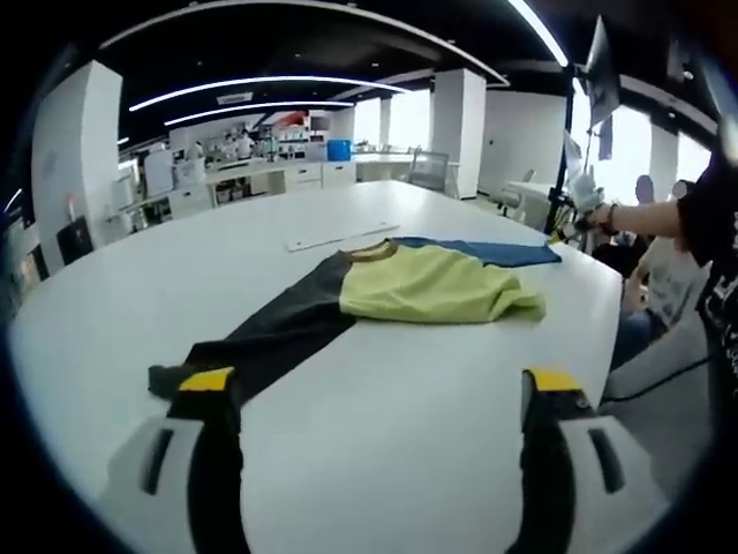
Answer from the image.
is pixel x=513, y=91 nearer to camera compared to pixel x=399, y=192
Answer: nope
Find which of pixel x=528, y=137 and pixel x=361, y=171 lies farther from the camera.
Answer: pixel x=528, y=137
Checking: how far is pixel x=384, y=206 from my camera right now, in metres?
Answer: about 0.82 m
